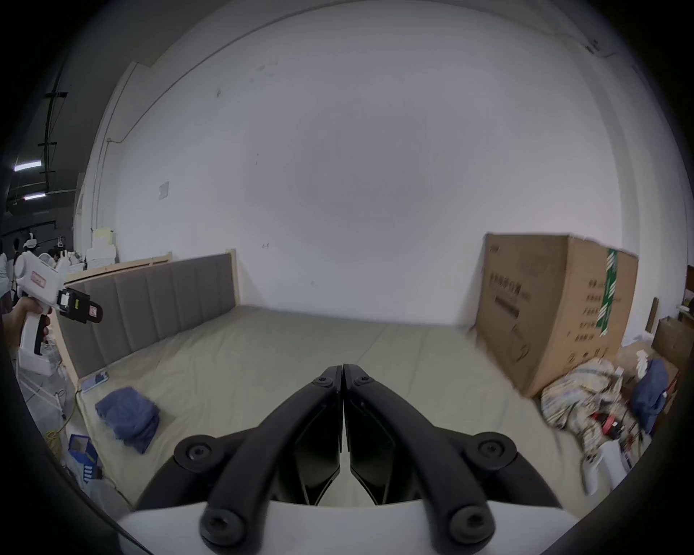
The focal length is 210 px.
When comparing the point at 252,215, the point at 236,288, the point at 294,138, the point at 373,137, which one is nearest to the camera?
the point at 373,137

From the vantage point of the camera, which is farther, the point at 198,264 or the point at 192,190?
the point at 192,190

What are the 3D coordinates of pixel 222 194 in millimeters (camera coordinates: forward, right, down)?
(1212, -886, -598)

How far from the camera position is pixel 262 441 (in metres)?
0.046

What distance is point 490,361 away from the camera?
63.5 centimetres

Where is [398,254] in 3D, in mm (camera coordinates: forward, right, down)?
(1030, 261, -119)

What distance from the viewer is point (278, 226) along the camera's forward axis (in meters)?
1.157

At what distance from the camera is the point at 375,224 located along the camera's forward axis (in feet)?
3.371

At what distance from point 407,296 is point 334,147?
906 mm

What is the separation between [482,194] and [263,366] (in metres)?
1.261

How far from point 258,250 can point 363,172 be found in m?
0.784

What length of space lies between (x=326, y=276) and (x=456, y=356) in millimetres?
771

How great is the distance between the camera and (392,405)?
0.219ft

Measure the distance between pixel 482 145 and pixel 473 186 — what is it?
26.1 centimetres

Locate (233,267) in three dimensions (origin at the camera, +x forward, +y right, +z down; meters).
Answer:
(1.249, -0.765, -0.074)

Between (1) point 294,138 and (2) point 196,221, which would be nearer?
(1) point 294,138

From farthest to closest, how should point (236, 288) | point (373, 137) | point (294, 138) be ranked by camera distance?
point (236, 288), point (294, 138), point (373, 137)

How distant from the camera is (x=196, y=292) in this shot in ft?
3.087

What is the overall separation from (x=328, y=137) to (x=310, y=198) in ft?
1.237

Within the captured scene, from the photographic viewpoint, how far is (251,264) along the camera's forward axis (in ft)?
4.115

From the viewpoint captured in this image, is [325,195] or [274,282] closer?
[325,195]

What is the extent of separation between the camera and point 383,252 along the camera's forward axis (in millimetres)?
1047

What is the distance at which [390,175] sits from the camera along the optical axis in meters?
0.956
